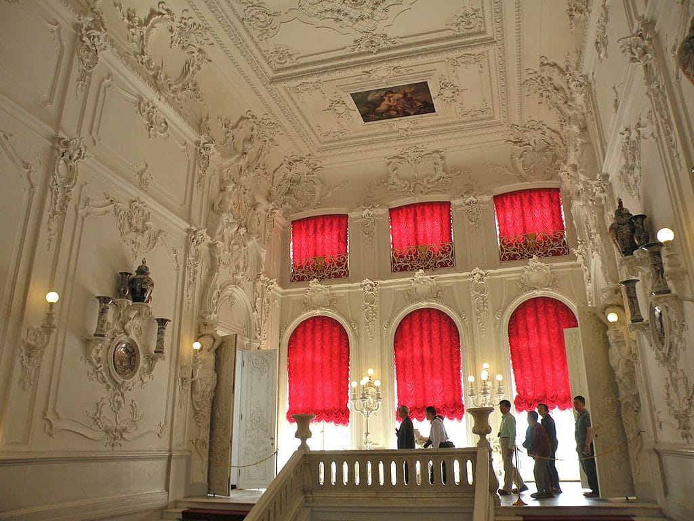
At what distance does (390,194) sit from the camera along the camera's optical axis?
47.0ft

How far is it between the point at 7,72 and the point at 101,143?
1.71 meters

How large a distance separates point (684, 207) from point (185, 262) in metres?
7.68

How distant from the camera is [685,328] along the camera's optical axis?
17.6ft

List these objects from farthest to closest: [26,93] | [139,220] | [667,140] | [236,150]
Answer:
[236,150], [139,220], [26,93], [667,140]

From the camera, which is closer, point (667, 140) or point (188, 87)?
point (667, 140)

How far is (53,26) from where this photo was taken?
7438 millimetres

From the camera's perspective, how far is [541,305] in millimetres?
12391

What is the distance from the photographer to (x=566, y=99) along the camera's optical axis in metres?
10.6

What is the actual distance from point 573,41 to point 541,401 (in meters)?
6.93

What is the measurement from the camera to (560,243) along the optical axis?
12734mm

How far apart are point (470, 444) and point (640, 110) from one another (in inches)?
308

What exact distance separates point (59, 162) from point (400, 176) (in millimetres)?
8608

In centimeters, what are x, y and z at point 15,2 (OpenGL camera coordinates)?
(-405, 315, -692)

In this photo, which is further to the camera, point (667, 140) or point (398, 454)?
point (398, 454)

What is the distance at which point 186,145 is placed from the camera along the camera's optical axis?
10.5 meters

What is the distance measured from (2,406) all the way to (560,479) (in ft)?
32.6

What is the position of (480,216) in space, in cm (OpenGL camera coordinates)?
(318, 104, -1352)

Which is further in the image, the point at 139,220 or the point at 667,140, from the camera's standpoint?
the point at 139,220

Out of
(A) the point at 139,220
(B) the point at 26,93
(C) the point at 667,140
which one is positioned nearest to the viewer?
(C) the point at 667,140

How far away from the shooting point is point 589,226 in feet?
32.9

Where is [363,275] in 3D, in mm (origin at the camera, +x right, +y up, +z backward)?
(401, -352, -13688)

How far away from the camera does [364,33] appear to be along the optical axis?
1011cm
